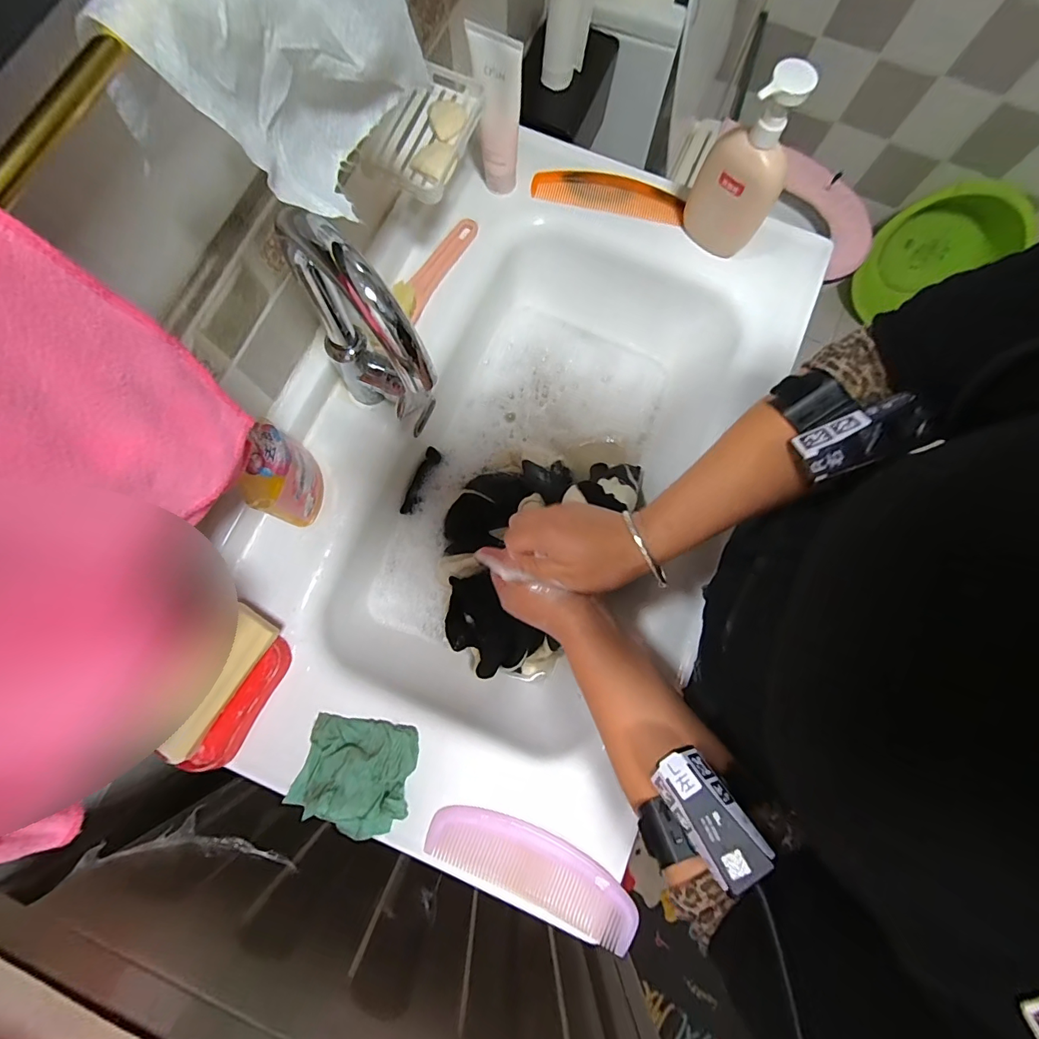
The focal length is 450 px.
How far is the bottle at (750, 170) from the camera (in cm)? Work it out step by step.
Opposite edges: (808, 61), (701, 249)
Physical size ≈ 22.4 cm
Size in the image = √((808 - 701)² + (249 - 61)²) = 216 px
Depth = focal length · physical size / size in the image = 450 · 22.4 / 216 = 46.7 cm
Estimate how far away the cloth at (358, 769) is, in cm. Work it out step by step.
Opposite edges: (287, 791), (407, 814)
Physical size ≈ 11.2 cm
Size in the image = √((407 - 287)² + (814 - 791)²) = 122 px
Depth = focal length · physical size / size in the image = 450 · 11.2 / 122 = 41.3 cm
